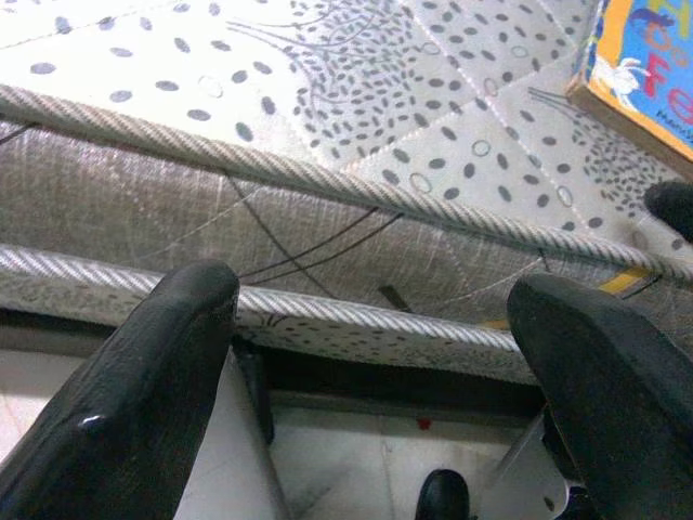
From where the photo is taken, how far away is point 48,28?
0.172 metres

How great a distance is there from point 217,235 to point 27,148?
0.245 ft

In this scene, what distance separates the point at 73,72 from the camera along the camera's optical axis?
0.169 meters

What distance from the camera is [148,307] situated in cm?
7.3

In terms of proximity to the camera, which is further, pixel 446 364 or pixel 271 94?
pixel 446 364

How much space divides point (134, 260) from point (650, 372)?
19.4 centimetres

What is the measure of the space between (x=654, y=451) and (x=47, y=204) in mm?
204

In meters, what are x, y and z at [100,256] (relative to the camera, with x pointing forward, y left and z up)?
(0.194, 0.111, 0.001)

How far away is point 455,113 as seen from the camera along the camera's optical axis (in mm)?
224

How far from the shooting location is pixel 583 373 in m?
0.075

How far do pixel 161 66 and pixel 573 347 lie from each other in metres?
0.184

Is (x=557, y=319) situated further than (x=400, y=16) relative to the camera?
No

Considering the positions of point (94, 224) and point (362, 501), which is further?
point (362, 501)

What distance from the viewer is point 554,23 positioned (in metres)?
0.281

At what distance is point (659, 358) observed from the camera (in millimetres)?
64

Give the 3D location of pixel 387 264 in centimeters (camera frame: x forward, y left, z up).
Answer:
(20.8, -1.8, -0.3)

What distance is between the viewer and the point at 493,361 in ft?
1.009
